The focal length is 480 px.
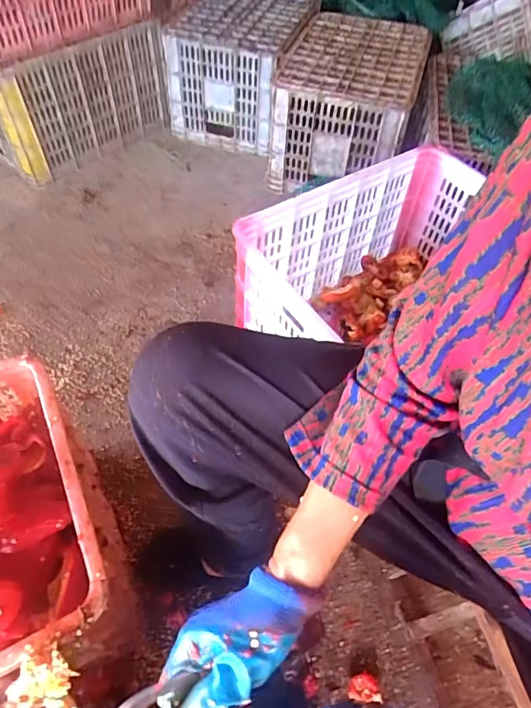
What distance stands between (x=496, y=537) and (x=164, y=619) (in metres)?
0.54

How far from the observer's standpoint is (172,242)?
4.072 feet

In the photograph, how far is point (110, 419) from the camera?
913 millimetres

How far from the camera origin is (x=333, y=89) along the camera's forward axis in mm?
1187

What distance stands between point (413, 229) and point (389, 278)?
12.3 cm

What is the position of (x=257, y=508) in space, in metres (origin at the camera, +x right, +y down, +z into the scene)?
(-0.010, 0.189, 0.580)

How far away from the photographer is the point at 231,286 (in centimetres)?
114.7

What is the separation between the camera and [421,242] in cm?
113.1

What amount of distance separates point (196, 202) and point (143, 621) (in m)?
1.06

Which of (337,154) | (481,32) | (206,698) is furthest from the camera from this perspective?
(481,32)

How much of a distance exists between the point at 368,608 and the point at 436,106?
44.90 inches

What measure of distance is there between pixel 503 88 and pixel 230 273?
731 millimetres

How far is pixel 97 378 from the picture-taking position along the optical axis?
0.96 meters

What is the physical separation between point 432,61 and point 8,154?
3.927 ft

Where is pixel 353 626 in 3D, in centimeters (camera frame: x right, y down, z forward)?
(13.4, 41.3, 71.2)

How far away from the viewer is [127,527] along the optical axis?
0.78 metres

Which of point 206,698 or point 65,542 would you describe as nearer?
point 206,698

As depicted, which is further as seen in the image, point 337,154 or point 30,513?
point 337,154

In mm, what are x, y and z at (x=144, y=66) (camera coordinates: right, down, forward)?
(-355, -843, 1417)

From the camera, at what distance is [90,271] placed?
1.14 meters

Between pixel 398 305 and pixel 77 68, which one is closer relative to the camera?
pixel 398 305

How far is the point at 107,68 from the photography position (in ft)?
4.20

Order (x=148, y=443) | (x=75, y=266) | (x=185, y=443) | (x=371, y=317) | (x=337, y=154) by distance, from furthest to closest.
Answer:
(x=337, y=154), (x=75, y=266), (x=371, y=317), (x=148, y=443), (x=185, y=443)
